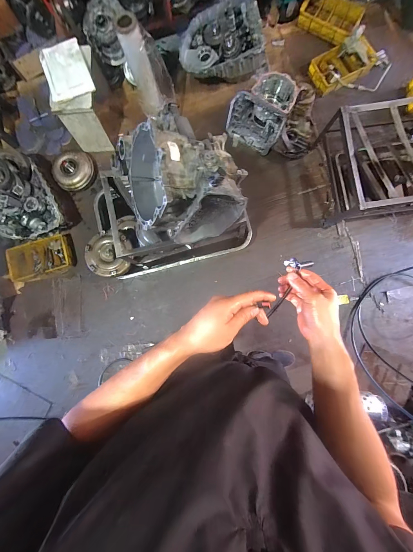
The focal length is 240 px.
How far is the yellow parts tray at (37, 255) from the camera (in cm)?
143.4
